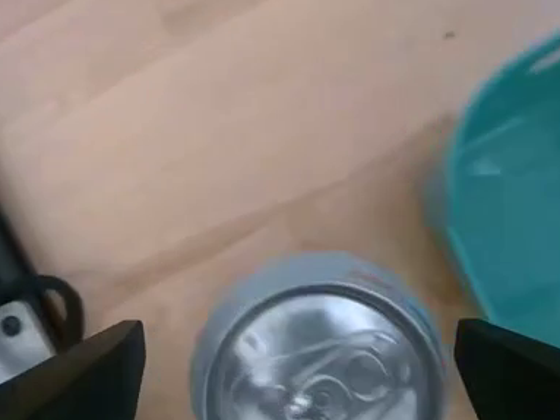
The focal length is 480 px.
Work out how much the end effector should move sideways and vertically to point at the silver can @ [318, 382]. Answer in a sentence.
Answer:
For a straight-on approach to the silver can @ [318, 382], shift the end effector 0.1 in right and 0.2 in down.
What's the z-distance of the silver can @ [318, 382] from the camera? Answer in a sentence.
Answer:
The silver can @ [318, 382] lies at roughly 4.1 in from the camera.
